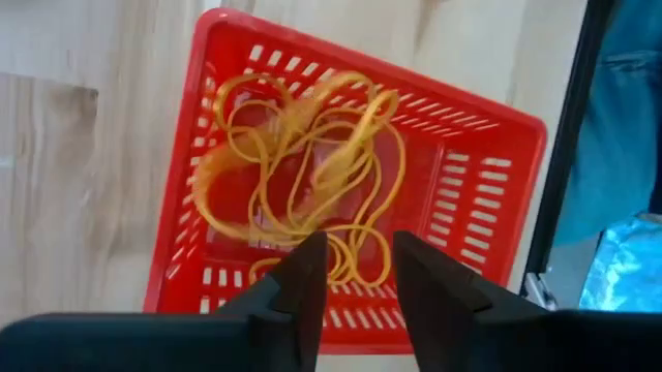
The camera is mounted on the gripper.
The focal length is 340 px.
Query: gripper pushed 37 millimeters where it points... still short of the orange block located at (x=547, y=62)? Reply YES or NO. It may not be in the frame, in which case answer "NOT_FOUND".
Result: NOT_FOUND
Query: Find the red basket. Give the pixel, then the depth in millimetres. It may not be in the frame, in which case answer "NOT_FOUND".
Result: (x=471, y=196), 181 millimeters
